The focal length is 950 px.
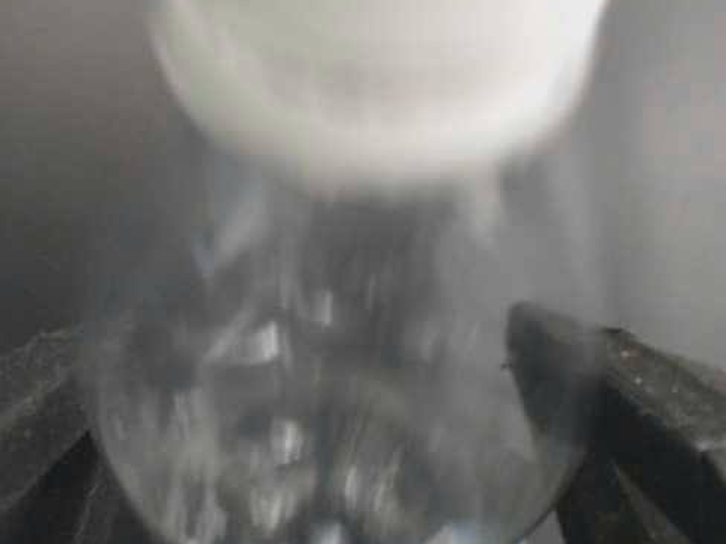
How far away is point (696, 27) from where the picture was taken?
0.232m

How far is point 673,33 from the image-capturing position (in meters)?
0.232

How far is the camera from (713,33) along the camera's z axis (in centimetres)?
23.3

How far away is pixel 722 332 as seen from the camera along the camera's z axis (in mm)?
217

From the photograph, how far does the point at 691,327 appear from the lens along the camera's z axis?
0.713 feet

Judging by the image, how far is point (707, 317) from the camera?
0.217m
